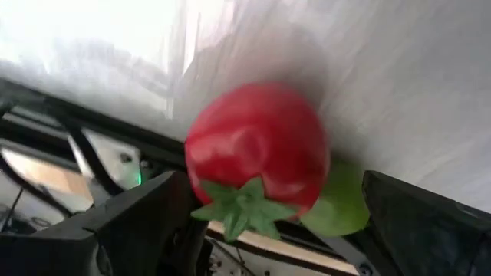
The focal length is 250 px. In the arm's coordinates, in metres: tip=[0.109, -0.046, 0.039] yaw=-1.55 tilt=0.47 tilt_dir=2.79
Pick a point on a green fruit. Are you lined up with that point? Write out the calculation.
Green fruit: pixel (342, 206)
Where the gripper would land: (270, 183)
Gap right in the image ~ 0.040 m
Gap up in the image ~ -0.033 m
Image right, in the arm's axes = (cos(yaw), sin(yaw)) = (cos(-1.55), sin(-1.55)) = (0.021, -1.000)
Image up, in the arm's axes = (-sin(yaw), cos(yaw)) = (1.000, 0.021)
Move = gap right * image right + gap up * image up = 0.040 * (0.021, -1.000) + (-0.033) * (1.000, 0.021) = (-0.032, -0.041) m
New position = tip + move = (0.109, -0.046) + (-0.032, -0.041) = (0.077, -0.087) m
Distance to move = sqrt((-0.032)**2 + (-0.041)**2) = 0.052 m
Lined up (within 0.02 m)? 0.052 >= 0.02, so no
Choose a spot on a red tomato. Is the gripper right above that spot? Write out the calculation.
Red tomato: pixel (257, 150)
Where the gripper would land: (270, 183)
Gap right in the image ~ -0.005 m
Gap up in the image ~ 0.024 m
Image right, in the arm's axes = (cos(yaw), sin(yaw)) = (cos(-1.55), sin(-1.55)) = (0.021, -1.000)
Image up, in the arm's axes = (-sin(yaw), cos(yaw)) = (1.000, 0.021)
Move = gap right * image right + gap up * image up = -0.005 * (0.021, -1.000) + 0.024 * (1.000, 0.021) = (0.024, 0.006) m
New position = tip + move = (0.109, -0.046) + (0.024, 0.006) = (0.133, -0.040) m
Distance to move = sqrt(0.024**2 + 0.006**2) = 0.025 m
Lined up (within 0.02 m)? 0.025 >= 0.02, so no
